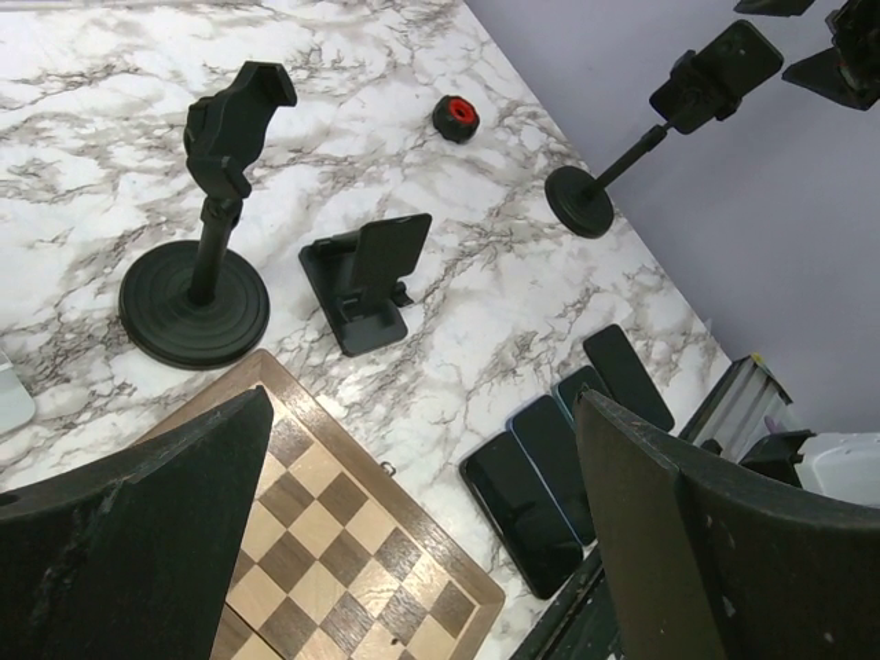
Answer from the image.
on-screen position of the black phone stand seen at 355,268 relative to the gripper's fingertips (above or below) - above
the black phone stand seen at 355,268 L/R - left
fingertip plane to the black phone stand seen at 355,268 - 23.9 centimeters
